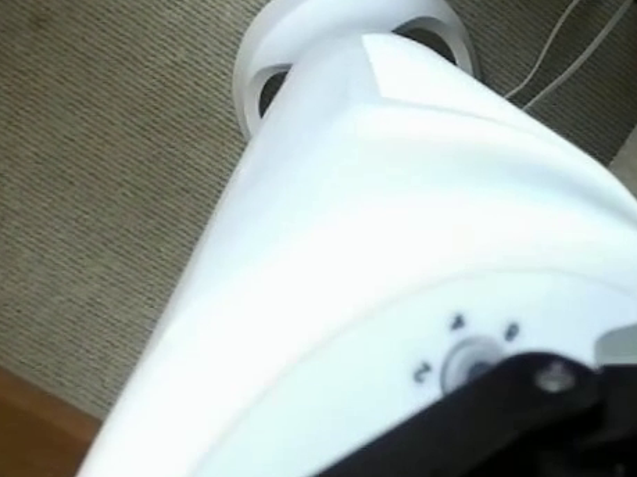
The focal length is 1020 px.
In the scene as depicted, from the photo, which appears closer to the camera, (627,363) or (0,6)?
(627,363)

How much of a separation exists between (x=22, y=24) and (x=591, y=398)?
3.491 ft

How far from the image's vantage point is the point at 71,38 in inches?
43.49

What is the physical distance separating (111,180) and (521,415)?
1064mm

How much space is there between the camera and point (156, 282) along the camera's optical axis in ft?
3.858

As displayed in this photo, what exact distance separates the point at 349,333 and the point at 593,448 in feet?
0.150

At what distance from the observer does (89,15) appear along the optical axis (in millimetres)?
1099

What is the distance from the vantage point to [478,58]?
43.53 inches

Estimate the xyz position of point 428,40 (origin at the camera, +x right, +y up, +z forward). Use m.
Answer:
(0.112, 0.203, 1.035)

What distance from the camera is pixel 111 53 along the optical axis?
111.0 cm

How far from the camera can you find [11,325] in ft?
3.887

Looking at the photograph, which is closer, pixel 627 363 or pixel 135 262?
pixel 627 363

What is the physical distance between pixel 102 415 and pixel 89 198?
0.249m

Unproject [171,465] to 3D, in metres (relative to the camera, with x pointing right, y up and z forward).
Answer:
(-0.019, -0.031, 0.146)

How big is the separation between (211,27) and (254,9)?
49 mm

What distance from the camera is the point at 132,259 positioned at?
1.168m

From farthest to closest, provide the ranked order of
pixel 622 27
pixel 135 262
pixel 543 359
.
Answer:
pixel 135 262 > pixel 622 27 > pixel 543 359

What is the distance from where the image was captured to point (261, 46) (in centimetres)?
104.3

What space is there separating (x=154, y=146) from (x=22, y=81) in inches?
5.67

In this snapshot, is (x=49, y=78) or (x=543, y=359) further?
(x=49, y=78)

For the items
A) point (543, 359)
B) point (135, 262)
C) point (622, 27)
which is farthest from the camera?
point (135, 262)

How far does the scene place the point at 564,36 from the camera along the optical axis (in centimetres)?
109.2

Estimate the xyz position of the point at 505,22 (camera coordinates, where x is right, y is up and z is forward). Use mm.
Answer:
(204, 237, 1094)
